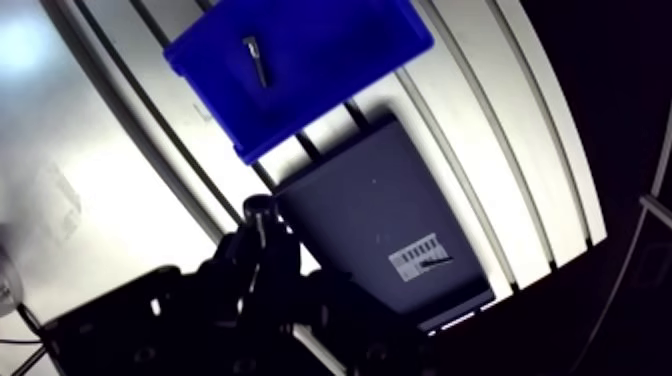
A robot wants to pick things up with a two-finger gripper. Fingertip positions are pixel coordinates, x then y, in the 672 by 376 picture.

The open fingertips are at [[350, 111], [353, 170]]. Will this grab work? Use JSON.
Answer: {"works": false, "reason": "blocked"}

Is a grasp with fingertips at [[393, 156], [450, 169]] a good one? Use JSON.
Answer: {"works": true}

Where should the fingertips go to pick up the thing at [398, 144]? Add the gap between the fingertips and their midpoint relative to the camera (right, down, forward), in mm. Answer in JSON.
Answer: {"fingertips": [[380, 147], [440, 148]], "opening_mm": 52, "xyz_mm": [66, -43, 316]}

